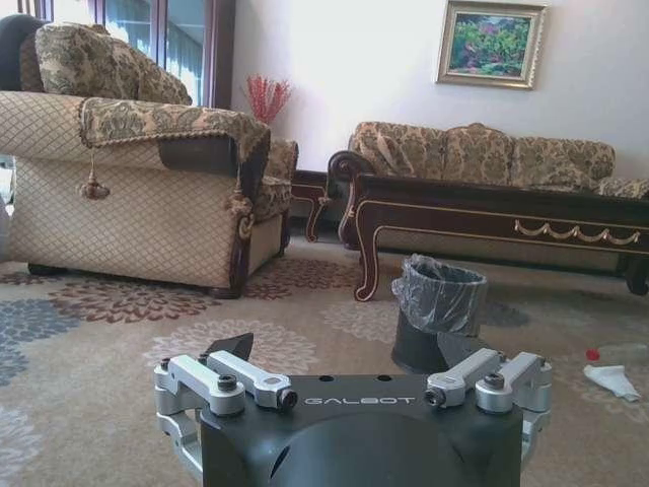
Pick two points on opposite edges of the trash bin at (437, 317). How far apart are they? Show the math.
Physical size ≈ 20.0 cm
Endpoints: (399, 310), (478, 325)
Apparent size = √((478 − 399)² + (325 − 310)²) = 80 px
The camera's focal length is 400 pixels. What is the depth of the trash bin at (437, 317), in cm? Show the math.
Distance = focal length × physical size / apparent size = 400 × 20.0 / 80 = 100.0 cm
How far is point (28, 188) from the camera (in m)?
1.480
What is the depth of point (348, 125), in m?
3.580
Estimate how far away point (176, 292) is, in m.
1.526
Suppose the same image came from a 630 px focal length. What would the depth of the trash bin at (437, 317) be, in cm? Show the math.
Distance = focal length × physical size / apparent size = 630 × 20.0 / 80 = 157.5 cm
